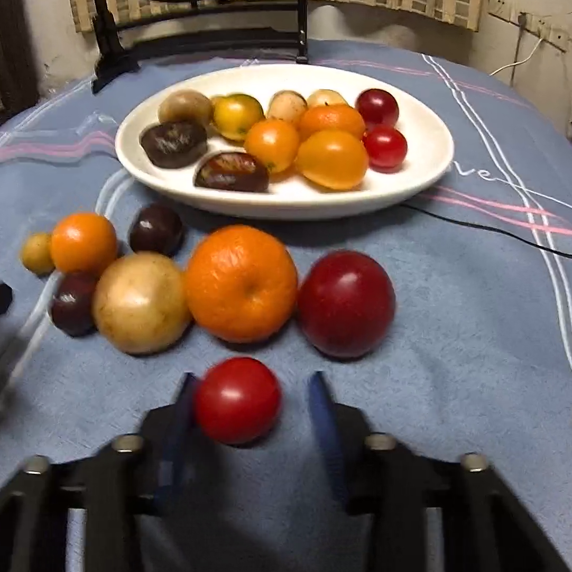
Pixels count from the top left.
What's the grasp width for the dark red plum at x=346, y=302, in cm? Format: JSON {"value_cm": 3.8}
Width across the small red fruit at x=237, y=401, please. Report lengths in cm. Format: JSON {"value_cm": 2.9}
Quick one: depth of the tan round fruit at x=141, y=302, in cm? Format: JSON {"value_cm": 12.3}
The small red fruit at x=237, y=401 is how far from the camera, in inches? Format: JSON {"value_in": 3.9}
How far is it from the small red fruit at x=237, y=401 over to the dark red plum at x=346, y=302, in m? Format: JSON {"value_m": 0.051}
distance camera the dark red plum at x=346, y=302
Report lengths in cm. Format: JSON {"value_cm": 11.2}
